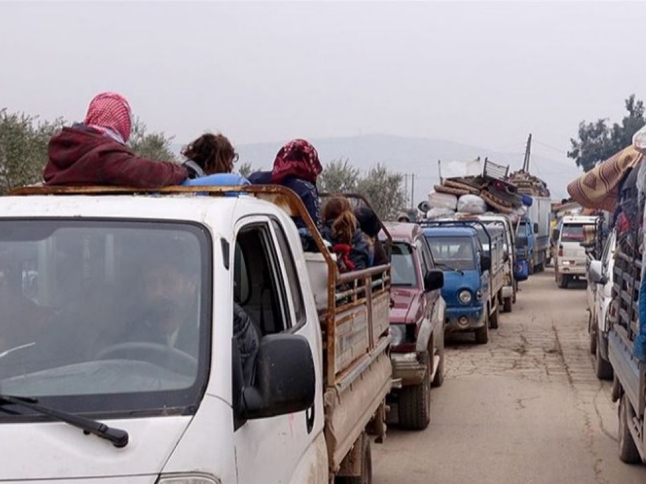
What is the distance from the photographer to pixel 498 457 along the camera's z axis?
9052mm

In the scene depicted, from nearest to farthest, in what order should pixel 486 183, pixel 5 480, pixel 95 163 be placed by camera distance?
pixel 5 480, pixel 95 163, pixel 486 183

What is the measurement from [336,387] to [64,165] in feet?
5.41

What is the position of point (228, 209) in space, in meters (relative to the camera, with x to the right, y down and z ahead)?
(-0.36, -0.12, 4.06)

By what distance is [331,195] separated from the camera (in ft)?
25.7

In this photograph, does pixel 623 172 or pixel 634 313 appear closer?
pixel 634 313

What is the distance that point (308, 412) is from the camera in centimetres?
453

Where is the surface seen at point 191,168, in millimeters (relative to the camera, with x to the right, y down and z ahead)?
(-741, -415, 6055)

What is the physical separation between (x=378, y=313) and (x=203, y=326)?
140 inches

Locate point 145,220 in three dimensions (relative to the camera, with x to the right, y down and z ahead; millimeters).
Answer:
(-636, -79, 3839)

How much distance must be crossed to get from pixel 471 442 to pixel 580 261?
20.4m

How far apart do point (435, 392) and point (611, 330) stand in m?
3.38

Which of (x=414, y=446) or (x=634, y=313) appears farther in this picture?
(x=414, y=446)

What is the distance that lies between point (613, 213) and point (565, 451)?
2.51m

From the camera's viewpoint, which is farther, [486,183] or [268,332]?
[486,183]

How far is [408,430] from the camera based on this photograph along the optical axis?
10303 mm

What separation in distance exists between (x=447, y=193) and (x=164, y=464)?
29003 mm

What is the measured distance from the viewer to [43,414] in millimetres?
3146

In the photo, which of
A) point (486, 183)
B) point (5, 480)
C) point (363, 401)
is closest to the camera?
point (5, 480)

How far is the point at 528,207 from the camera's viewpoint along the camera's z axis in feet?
119

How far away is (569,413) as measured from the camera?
11097mm

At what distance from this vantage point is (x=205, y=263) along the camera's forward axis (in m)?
3.71

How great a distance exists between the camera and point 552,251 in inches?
1524
